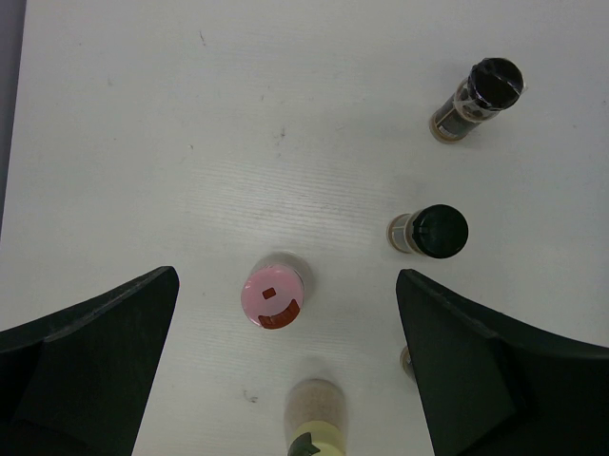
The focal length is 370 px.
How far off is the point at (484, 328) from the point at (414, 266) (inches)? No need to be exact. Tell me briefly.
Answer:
Around 12 inches, point to point.
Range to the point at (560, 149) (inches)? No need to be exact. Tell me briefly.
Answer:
Maybe 15 inches.
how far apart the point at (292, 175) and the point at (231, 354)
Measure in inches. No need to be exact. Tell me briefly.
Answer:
8 inches or so.
